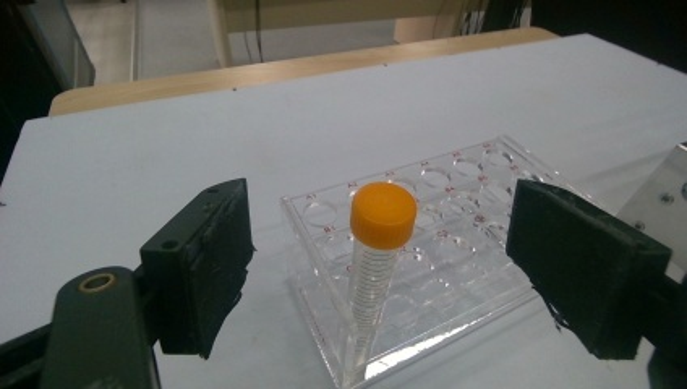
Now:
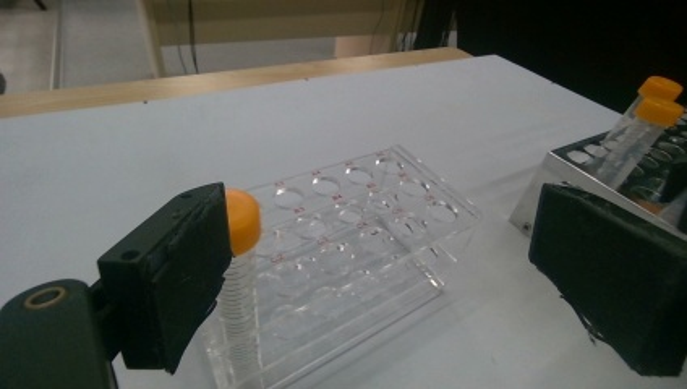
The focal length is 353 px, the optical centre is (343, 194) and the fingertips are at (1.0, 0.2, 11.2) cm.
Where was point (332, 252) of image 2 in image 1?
[450, 244]
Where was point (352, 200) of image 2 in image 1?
[463, 192]
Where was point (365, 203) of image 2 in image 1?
[477, 195]
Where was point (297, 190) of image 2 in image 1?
[407, 181]
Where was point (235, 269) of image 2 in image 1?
[376, 260]
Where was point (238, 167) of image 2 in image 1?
[330, 156]
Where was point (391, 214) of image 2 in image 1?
[506, 208]
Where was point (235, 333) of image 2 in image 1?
[365, 320]
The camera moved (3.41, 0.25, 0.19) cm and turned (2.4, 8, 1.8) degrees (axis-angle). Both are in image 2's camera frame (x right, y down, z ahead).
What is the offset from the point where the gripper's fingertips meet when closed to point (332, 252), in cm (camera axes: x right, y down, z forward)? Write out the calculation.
In image 1: (450, 244)
Lens distortion: small
With the camera's turn undone = (450, 244) rotated by (-2.4, -8, -1.8) degrees = (400, 255)
Shift in x = 400 - 332 = 68 px
Pixels from centre = 400 - 343 = 57 px
Depth = (focal length · move right - pixels from centre · move ahead) / shift = (353 · 3.41 - 57 · 0.19) / 68 = (1203.73 - 10.83) / 68 = 1192.9 / 68 = 17.5 cm
Right of the camera = (x - centre x) · depth / focal length = (332 - 343) · 17.5 / 353 = -0.5 cm
Down from the camera = (y - centre y) · depth / focal length = (252 - 194) · 17.5 / 353 = 2.9 cm
Offset = (right, down, depth) - fingertips = (-0.5, 2.9, 17.5) - (1.0, 0.2, 11.2) = (-1.5, 2.7, 6.3) cm
Between the fingers? no
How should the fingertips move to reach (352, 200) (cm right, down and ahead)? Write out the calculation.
In image 1: (463, 192)
Lens distortion: small
With the camera's turn undone = (463, 192) rotated by (-2.4, -8, -1.8) degrees = (410, 204)
Shift in x = 410 - 352 = 58 px
Pixels from centre = 410 - 343 = 67 px
Depth = (focal length · move right - pixels from centre · move ahead) / shift = (353 · 3.41 - 67 · 0.19) / 58 = (1203.73 - 12.73) / 58 = 1191 / 58 = 20.5 cm
Right of the camera = (x - centre x) · depth / focal length = (352 - 343) · 20.5 / 353 = 0.5 cm
Down from the camera = (y - centre y) · depth / focal length = (200 - 194) · 20.5 / 353 = 0.3 cm
Offset = (right, down, depth) - fingertips = (0.5, 0.3, 20.5) - (1.0, 0.2, 11.2) = (-0.5, 0.1, 9.3) cm
Between the fingers? no
